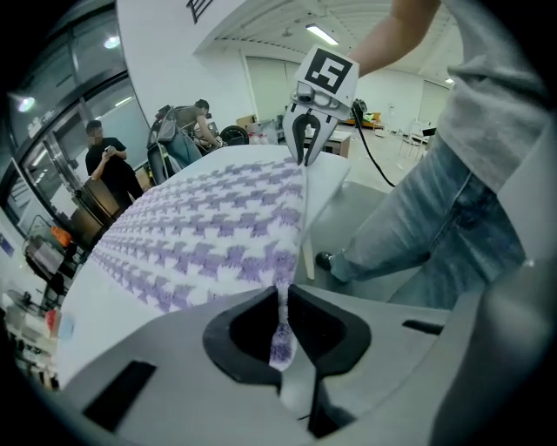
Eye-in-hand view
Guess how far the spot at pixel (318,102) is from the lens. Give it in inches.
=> Approximately 6.4 inches.
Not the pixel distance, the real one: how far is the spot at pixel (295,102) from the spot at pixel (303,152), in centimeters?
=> Approximately 9.5 centimeters.
